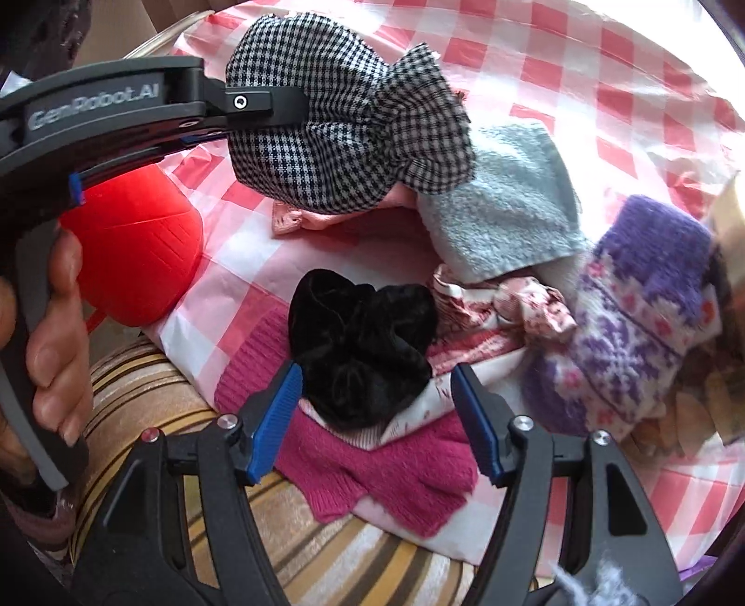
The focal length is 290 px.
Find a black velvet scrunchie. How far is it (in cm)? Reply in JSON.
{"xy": [358, 341], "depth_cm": 12.9}
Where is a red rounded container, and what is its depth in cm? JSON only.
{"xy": [138, 230], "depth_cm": 14.4}
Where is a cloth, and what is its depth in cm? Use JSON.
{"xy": [516, 217], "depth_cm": 13.6}
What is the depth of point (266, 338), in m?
0.157
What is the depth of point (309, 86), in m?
0.098
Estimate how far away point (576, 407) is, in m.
0.098
